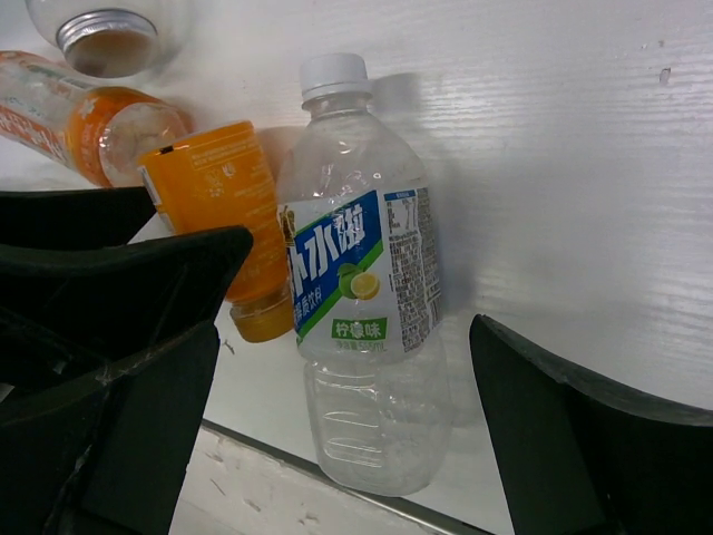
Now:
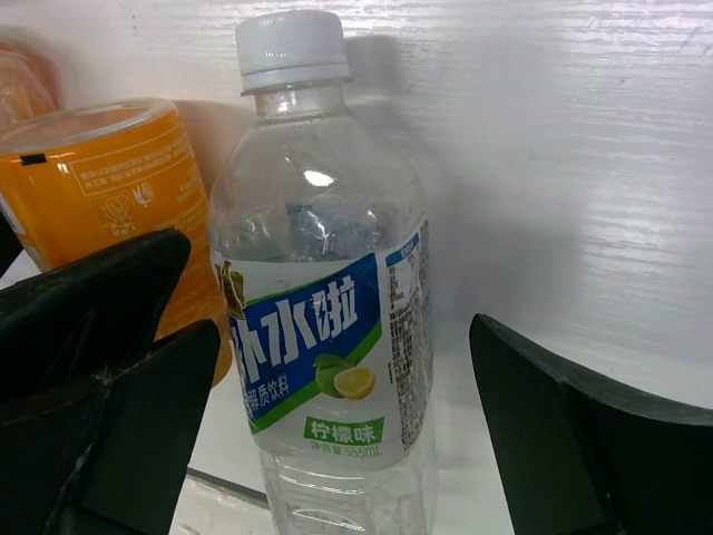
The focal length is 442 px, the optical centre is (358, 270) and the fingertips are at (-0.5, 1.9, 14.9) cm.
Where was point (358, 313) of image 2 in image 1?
[365, 231]
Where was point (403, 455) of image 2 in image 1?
[405, 356]
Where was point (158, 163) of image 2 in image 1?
[238, 150]
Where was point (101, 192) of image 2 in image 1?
[204, 167]
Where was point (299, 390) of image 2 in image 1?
[328, 297]
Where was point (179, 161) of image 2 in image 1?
[251, 151]
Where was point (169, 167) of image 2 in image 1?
[245, 154]
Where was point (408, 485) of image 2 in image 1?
[411, 388]
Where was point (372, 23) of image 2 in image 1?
[392, 66]
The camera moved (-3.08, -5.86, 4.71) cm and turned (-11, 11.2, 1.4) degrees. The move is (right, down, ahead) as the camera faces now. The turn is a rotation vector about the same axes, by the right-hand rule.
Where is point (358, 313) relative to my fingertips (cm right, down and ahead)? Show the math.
Same point in image 1: (365, 231)
Lens distortion: small
Without the rotation = (365, 231) rotated by (11, -11.2, -1.4) degrees = (274, 142)
Disparity in y = 142 - 313 = -171 px
Pixels from centre = 142 - 270 = -128 px
Depth = (focal length * move down - pixels from centre * move ahead) / disparity = (442 * (-5.86) - (-128) * 4.71) / (-171) = (-2590.12 - (-602.88)) / (-171) = -1987.24 / (-171) = 11.6 cm
Right of the camera = (x - centre x) * depth / focal length = (358 - 358) * 11.6 / 442 = 0.0 cm
Down from the camera = (y - centre y) * depth / focal length = (313 - 270) * 11.6 / 442 = 1.1 cm
Offset = (right, down, depth) - fingertips = (0.0, 1.1, 11.6) - (-0.5, 1.9, 14.9) = (0.5, -0.8, -3.3) cm
Between the fingers? no
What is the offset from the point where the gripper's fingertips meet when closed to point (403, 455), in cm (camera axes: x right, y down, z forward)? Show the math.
Same point in image 1: (405, 356)
Lens distortion: small
Without the rotation = (405, 356) rotated by (11, -11.2, -1.4) degrees = (319, 270)
Disparity in y = 270 - 455 = -185 px
Pixels from centre = 270 - 270 = 0 px
Depth = (focal length * move down - pixels from centre * move ahead) / disparity = (442 * (-5.86) - 0 * 4.71) / (-185) = (-2590.12 - 0) / (-185) = -2590.12 / (-185) = 14.0 cm
Right of the camera = (x - centre x) * depth / focal length = (403 - 358) * 14.0 / 442 = 1.4 cm
Down from the camera = (y - centre y) * depth / focal length = (455 - 270) * 14.0 / 442 = 5.9 cm
Offset = (right, down, depth) - fingertips = (1.4, 5.9, 14.0) - (-0.5, 1.9, 14.9) = (1.9, 4.0, -0.9) cm
Between the fingers? no
